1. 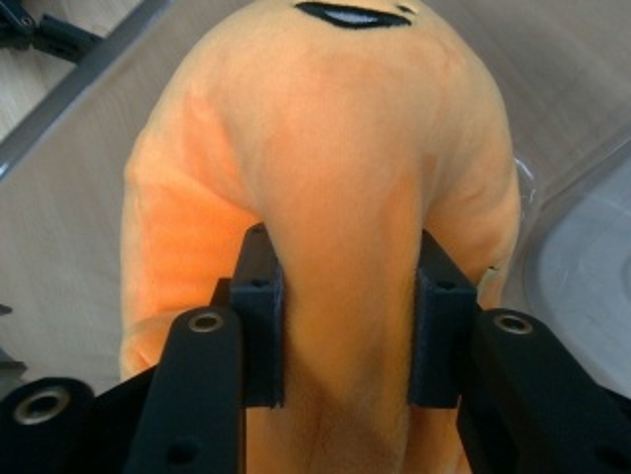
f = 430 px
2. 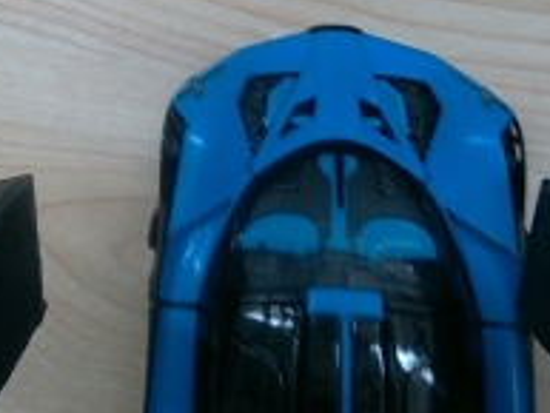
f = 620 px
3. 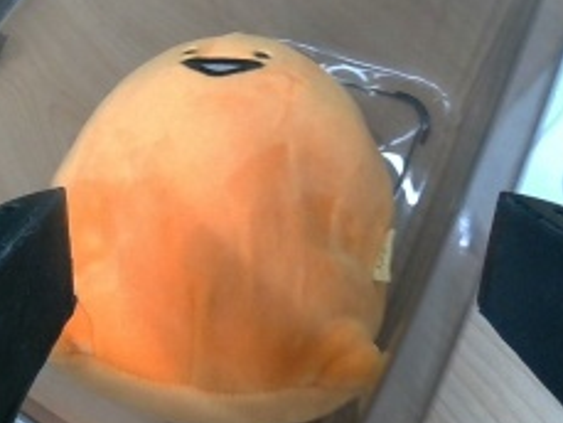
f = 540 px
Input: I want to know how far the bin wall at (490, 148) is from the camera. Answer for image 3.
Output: 10.6 in
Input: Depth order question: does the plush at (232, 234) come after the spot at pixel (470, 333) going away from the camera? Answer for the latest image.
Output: nope
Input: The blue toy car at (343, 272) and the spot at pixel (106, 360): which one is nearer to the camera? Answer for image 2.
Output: the blue toy car at (343, 272)
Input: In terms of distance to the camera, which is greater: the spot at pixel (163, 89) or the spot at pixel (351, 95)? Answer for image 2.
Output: the spot at pixel (163, 89)
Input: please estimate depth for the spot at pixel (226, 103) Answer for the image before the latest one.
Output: 4.6 in
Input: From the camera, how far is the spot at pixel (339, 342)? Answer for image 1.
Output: 3.2 in
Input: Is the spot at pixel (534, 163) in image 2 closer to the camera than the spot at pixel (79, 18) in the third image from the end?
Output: yep
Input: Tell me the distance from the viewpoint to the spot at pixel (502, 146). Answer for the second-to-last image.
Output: 4.3 in
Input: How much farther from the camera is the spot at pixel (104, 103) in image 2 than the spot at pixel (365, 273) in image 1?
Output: 2.4 in
